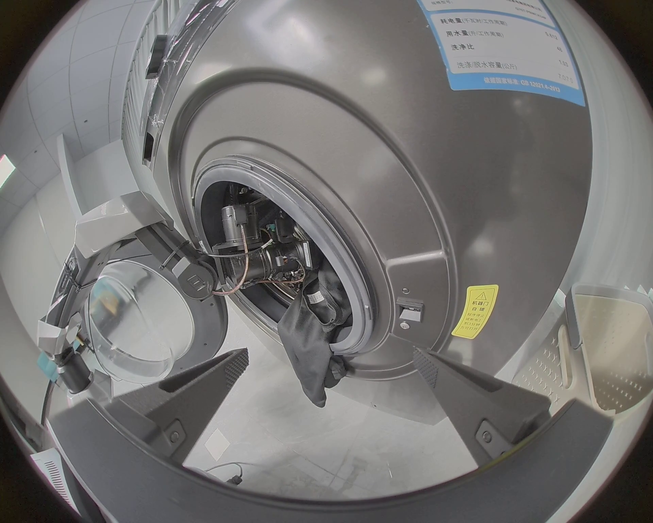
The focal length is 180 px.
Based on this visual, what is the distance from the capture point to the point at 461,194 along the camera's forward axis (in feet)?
0.218

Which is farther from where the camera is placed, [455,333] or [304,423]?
[304,423]

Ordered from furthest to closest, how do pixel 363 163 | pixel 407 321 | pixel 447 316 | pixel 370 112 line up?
1. pixel 407 321
2. pixel 447 316
3. pixel 363 163
4. pixel 370 112

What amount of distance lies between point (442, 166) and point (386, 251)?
2.49 inches

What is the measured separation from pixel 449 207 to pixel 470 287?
0.169 ft

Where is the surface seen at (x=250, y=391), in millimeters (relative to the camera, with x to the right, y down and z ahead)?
(-288, 491, 543)

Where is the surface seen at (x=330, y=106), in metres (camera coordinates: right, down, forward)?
(0.002, -0.079, 0.073)

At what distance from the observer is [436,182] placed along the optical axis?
0.231 feet

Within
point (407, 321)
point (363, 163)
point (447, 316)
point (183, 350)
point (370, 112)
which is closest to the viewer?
point (370, 112)

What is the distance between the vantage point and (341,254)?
0.441ft

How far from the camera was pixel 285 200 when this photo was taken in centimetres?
12.9

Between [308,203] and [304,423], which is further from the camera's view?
[304,423]

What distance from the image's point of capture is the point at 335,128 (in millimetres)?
81

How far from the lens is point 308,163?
105 mm

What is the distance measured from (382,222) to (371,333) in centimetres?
12.8

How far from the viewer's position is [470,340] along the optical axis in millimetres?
107

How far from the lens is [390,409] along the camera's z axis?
0.336 m

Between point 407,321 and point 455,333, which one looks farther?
point 407,321

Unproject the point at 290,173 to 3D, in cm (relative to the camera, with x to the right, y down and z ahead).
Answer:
(-2.5, -6.2, 11.8)

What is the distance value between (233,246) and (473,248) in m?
0.235

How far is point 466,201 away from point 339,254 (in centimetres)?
9.1

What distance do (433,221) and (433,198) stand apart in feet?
0.042

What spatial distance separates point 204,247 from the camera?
0.322m
